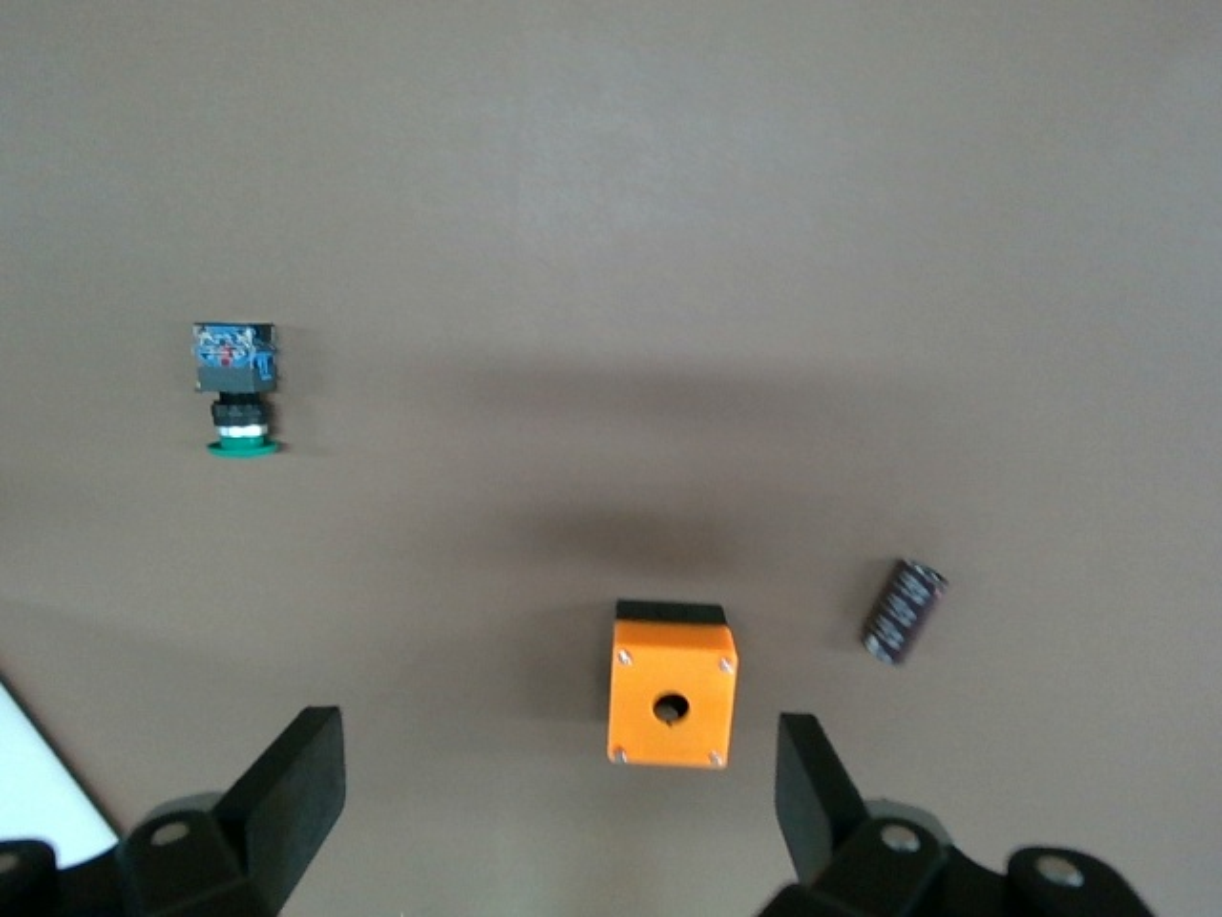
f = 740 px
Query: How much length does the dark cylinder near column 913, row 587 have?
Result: That's around 6.7 centimeters.
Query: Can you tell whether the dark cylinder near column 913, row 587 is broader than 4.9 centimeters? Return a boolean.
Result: false
